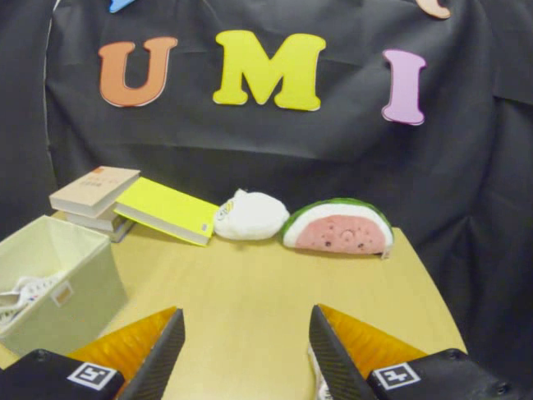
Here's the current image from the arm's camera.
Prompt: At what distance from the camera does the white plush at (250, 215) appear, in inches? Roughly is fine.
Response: 27 in

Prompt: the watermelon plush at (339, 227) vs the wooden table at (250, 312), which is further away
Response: the watermelon plush

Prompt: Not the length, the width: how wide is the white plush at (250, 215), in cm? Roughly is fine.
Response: 20 cm

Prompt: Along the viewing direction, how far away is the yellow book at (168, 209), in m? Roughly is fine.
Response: 0.69 m

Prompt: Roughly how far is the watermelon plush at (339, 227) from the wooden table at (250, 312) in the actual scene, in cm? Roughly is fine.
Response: 33 cm

